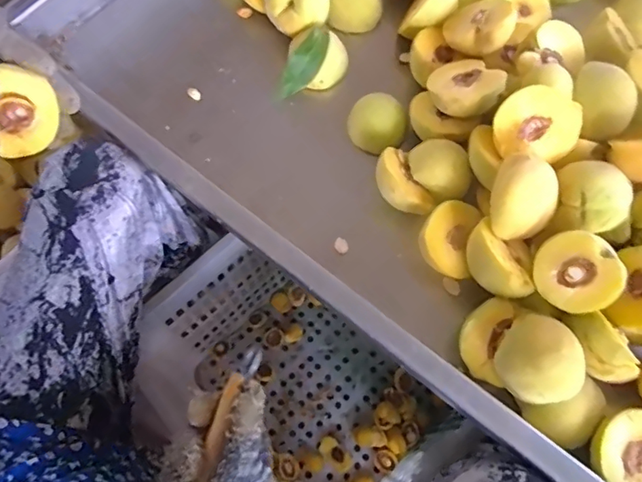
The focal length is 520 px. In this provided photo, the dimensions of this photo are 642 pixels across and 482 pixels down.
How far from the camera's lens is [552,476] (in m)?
0.347

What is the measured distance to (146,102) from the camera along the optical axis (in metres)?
0.540

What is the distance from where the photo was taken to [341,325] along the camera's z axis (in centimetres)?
83.8

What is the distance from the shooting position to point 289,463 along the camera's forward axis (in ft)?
2.476

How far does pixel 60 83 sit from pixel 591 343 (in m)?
0.433

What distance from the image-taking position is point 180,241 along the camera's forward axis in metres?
0.593

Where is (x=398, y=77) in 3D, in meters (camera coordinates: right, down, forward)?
(0.084, -0.177, 0.565)

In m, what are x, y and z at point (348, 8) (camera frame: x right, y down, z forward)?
(0.029, -0.248, 0.555)

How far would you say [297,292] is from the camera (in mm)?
848

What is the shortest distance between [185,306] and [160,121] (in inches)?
9.07

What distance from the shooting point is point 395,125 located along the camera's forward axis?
1.641 ft

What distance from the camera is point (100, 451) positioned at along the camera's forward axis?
18.10 inches

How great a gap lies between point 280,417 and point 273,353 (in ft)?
0.315

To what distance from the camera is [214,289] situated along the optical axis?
67.9 centimetres

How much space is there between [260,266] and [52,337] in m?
0.330

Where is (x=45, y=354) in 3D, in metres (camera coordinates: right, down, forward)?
(-0.235, 0.097, 0.442)

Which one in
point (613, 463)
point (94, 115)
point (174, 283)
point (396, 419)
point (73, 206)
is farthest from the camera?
point (396, 419)

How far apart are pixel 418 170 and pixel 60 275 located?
318 mm

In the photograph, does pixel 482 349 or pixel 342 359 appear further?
pixel 342 359

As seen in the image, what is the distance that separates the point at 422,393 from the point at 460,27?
0.531 meters

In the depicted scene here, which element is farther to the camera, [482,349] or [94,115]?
[94,115]

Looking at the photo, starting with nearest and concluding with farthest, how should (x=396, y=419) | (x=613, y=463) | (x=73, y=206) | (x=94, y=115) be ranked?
(x=613, y=463)
(x=73, y=206)
(x=94, y=115)
(x=396, y=419)

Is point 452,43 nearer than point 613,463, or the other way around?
point 613,463
